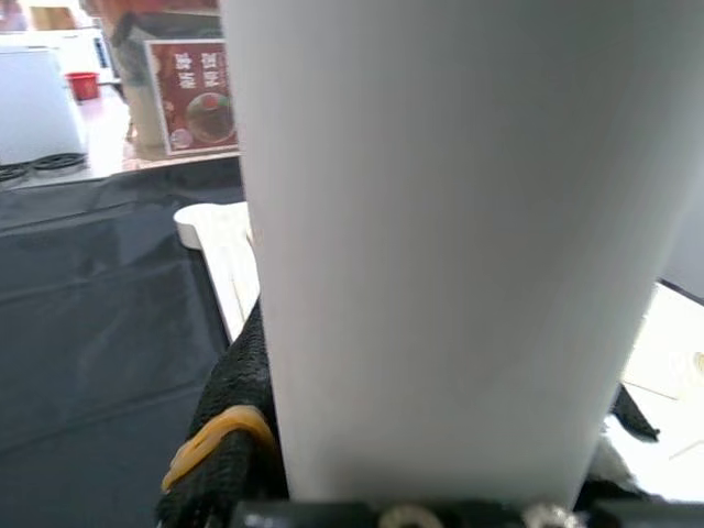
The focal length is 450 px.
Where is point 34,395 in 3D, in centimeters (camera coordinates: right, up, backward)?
(-25.9, -10.9, -35.7)

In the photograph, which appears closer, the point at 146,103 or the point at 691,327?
the point at 691,327

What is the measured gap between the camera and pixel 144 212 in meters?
0.64

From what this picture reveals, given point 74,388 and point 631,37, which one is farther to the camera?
point 74,388

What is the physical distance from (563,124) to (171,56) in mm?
866

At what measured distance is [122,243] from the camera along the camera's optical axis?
0.57m

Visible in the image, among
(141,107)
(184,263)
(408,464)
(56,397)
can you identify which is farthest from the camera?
(141,107)

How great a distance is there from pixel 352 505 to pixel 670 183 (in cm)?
5.3

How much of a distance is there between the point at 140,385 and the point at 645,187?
0.39 meters

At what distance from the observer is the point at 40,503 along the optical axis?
28.1cm

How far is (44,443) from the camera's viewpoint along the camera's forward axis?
0.32m

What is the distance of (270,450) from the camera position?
0.230ft

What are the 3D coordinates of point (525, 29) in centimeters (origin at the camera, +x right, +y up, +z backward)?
(1.5, 2.1, -3.9)

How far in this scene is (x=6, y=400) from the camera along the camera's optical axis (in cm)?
35.3

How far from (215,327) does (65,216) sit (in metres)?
0.38

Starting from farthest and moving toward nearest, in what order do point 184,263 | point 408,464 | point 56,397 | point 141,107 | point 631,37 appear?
point 141,107, point 184,263, point 56,397, point 408,464, point 631,37

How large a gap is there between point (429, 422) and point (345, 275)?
0.02 metres

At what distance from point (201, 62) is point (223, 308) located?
568 millimetres

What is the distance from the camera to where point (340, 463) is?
0.212 ft

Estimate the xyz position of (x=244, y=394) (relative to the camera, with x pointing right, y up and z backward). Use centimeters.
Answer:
(-1.7, -2.1, -7.0)

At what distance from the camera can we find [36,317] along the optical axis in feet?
1.46

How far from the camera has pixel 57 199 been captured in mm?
689

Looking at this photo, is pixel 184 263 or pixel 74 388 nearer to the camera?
pixel 74 388
